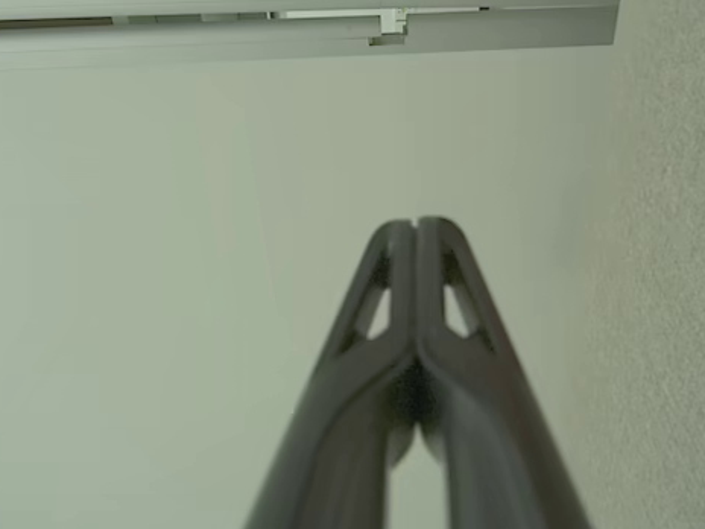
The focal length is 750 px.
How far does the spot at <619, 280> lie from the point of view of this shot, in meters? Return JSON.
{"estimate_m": 0.390}
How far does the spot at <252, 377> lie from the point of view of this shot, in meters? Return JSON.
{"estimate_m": 1.055}
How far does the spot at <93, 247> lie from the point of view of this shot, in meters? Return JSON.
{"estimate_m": 0.914}
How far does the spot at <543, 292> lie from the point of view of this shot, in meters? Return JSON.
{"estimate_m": 0.944}
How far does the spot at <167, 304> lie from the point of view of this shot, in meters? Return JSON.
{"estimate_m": 0.972}
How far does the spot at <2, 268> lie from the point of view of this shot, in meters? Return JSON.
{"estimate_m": 0.940}
